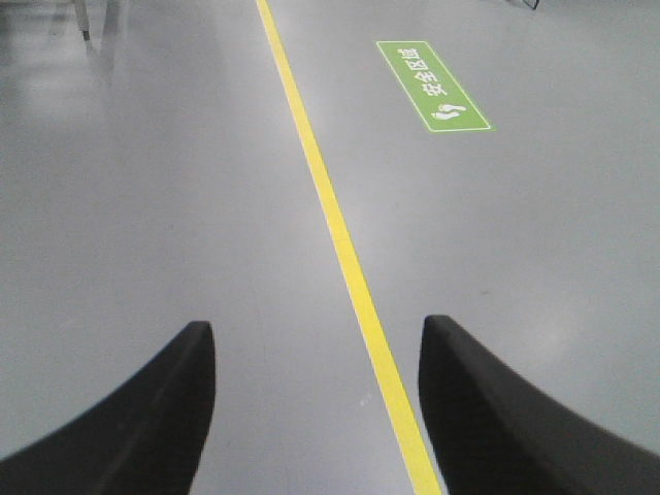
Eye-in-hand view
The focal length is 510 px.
Please report the distance between the lens and the surface at (229, 399). Report lengths in cm.
108
the surface at (218, 96) further than 100 centimetres from cam
Reply YES or NO.
YES
Compute the depth of the surface at (344, 97) in camera coordinates. Report lengths in cm.
210
Range to the surface at (494, 451)? Report lengths in cm.
8
is the surface at (488, 315) more distant from the lens than the surface at (134, 161)
Reply YES or NO.
NO
Estimate how far from the lens the surface at (171, 54) is. Report lengths in cm.
219
Checking: how far is the surface at (171, 54) from the surface at (488, 315)? Report lengths in cm.
168
Straight-line distance, the surface at (344, 97) to the surface at (134, 161)? Report lengths in cm.
90
